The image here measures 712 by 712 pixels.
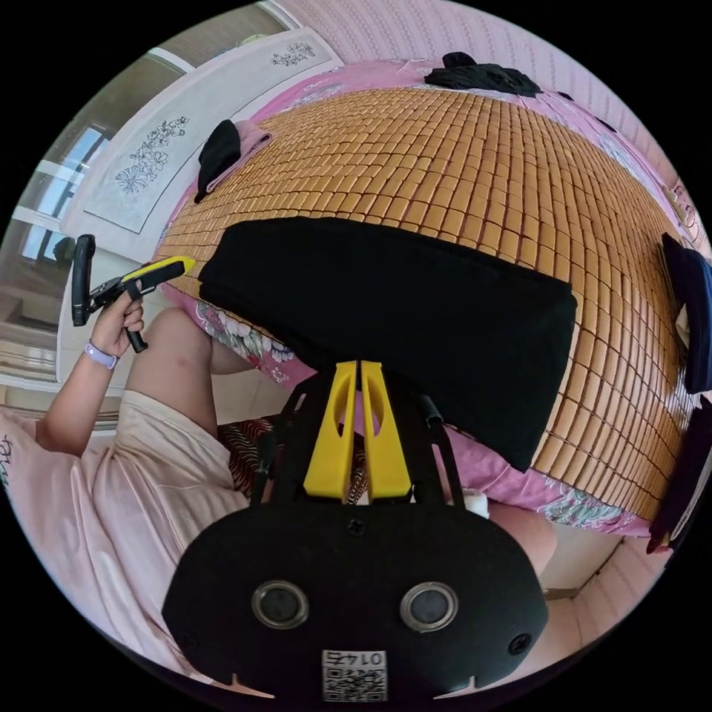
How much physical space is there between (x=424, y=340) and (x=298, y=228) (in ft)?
0.662

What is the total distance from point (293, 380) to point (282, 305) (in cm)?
9.4

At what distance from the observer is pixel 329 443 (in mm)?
72

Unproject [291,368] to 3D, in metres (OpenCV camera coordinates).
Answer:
(-0.080, 0.008, 0.247)

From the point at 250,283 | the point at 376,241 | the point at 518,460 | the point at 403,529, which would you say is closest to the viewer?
the point at 403,529

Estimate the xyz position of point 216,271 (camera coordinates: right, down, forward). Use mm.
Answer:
(-217, -139, 261)

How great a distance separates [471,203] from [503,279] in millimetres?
119

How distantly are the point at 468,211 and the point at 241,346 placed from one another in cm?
35.7

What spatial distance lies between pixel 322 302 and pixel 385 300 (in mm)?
63

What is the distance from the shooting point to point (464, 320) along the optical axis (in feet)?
0.525

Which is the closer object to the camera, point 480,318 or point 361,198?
point 480,318

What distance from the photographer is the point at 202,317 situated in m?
0.331

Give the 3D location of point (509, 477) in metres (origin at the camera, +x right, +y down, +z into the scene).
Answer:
(0.151, 0.114, 0.155)

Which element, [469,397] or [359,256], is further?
[359,256]

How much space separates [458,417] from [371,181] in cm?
31.3

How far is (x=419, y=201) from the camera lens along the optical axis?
203 mm

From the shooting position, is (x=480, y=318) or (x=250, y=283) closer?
(x=480, y=318)

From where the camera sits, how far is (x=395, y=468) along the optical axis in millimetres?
63

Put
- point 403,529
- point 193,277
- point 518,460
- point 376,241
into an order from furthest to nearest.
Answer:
1. point 193,277
2. point 376,241
3. point 518,460
4. point 403,529

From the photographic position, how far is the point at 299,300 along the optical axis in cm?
21.2

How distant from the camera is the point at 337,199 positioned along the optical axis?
23.7cm

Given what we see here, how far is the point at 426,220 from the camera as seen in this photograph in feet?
0.649

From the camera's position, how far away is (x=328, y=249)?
0.668 ft
